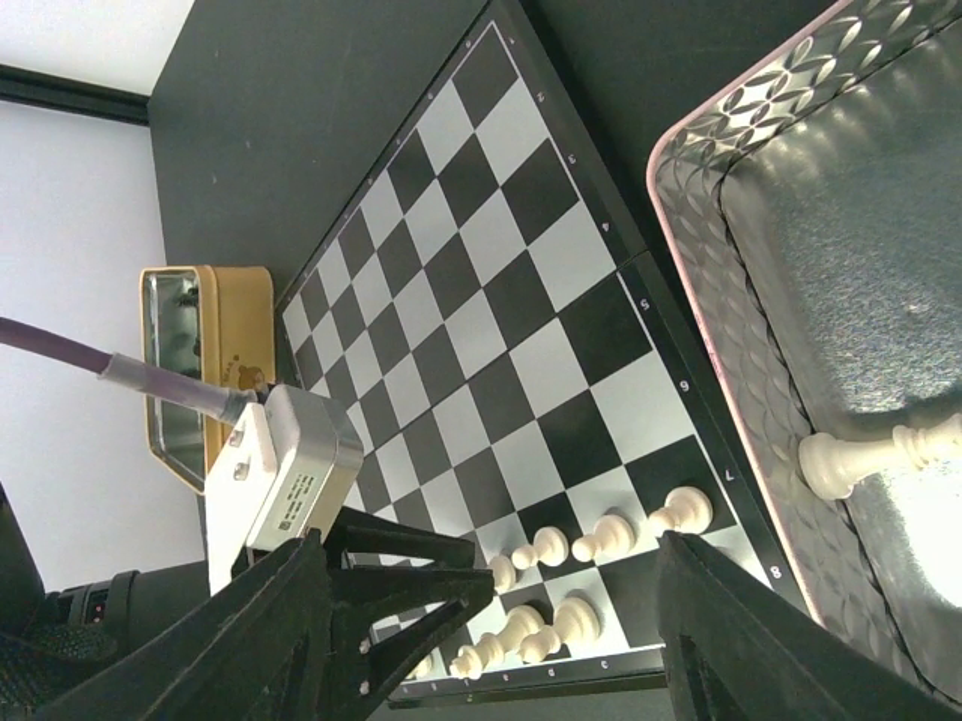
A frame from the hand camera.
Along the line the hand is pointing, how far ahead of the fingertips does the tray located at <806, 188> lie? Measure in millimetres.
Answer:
112
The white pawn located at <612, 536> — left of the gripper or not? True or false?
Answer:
false
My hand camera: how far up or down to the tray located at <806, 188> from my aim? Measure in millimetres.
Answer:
up by 42
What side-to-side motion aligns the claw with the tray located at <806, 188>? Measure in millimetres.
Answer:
right by 95
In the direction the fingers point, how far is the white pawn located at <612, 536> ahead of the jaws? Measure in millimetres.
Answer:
97
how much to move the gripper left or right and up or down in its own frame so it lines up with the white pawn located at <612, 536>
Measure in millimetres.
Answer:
right by 46, then down by 82
